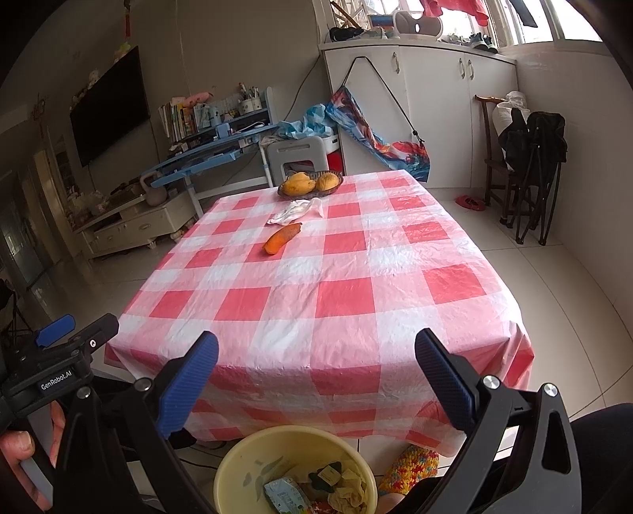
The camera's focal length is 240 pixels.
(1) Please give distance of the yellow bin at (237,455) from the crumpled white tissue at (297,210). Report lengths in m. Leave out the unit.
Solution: 0.412
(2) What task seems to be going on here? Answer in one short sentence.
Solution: Someone seems to be clearing items off the table using hand-held grippers.
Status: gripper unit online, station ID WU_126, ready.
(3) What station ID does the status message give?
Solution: WU_126
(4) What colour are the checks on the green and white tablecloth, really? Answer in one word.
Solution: Red
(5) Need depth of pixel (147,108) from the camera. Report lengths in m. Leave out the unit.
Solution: 1.213
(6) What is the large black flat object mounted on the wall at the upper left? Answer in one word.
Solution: Television
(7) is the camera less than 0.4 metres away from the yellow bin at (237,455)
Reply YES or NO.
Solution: YES
